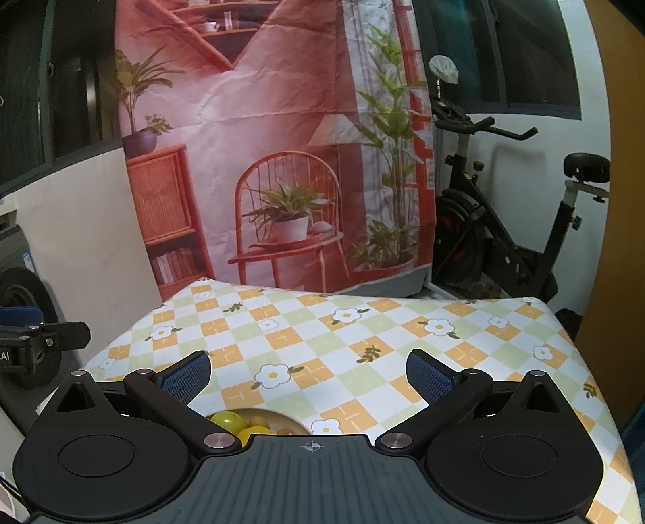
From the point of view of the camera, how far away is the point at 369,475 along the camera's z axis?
0.05 m

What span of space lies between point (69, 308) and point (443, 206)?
1.90 metres

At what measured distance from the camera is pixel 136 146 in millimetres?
787

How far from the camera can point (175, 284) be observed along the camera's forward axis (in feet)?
3.30

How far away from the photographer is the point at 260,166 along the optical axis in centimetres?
98.2

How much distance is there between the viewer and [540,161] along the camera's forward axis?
1.00 meters

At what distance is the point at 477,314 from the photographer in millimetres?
526

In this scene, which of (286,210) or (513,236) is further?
(513,236)

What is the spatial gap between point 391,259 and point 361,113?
658mm

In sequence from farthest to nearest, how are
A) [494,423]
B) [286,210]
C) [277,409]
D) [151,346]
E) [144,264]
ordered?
1. [144,264]
2. [286,210]
3. [151,346]
4. [277,409]
5. [494,423]

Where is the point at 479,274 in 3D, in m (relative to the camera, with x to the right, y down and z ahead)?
(0.839, -0.037, 1.319)

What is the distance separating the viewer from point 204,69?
77.5cm

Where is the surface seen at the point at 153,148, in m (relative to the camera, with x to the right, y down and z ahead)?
(-0.503, -0.432, 0.816)

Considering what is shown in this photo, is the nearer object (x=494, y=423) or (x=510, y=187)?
(x=494, y=423)

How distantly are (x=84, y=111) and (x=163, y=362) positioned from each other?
148.9cm

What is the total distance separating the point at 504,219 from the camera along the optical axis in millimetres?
1297

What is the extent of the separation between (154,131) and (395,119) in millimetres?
935

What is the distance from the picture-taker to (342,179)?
111.8 centimetres

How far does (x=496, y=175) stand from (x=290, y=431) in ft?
5.11

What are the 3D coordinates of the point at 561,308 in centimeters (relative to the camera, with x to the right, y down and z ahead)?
(121.4, 12.5, 106.3)

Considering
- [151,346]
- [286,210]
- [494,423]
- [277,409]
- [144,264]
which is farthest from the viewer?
[144,264]

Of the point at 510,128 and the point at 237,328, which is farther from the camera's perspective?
the point at 510,128

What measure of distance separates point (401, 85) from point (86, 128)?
153.8 centimetres
